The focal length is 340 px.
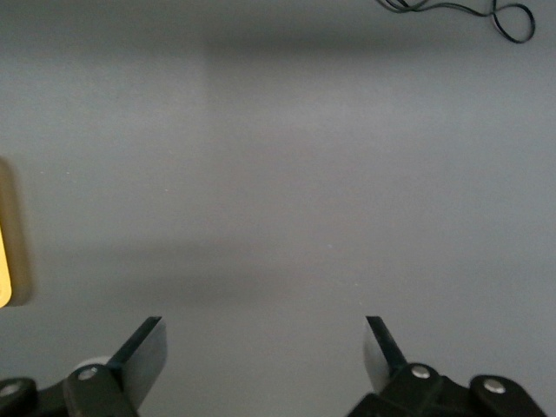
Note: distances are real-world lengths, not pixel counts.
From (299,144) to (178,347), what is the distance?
1.405ft

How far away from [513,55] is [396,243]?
357 mm

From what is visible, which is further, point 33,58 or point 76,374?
point 33,58

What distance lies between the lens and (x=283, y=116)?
545 mm

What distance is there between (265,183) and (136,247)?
24.9 cm

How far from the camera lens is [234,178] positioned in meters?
0.562

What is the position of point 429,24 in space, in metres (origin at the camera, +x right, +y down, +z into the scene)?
(0.235, -0.292, 0.524)

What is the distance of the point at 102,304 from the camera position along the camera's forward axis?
59.9 centimetres

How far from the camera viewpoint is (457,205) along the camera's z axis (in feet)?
1.897

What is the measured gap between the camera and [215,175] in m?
0.560

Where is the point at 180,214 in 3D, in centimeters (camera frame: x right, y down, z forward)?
(-17.0, 0.7, 57.1)

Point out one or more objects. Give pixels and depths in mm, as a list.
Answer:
- tray (4,278): 562 mm

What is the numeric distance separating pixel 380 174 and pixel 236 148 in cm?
24.3

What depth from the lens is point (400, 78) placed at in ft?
1.764

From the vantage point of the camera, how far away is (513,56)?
0.535 metres

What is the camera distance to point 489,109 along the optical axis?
54.9 centimetres

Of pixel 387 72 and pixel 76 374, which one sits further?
pixel 387 72

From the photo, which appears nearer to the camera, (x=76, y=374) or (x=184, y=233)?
(x=76, y=374)
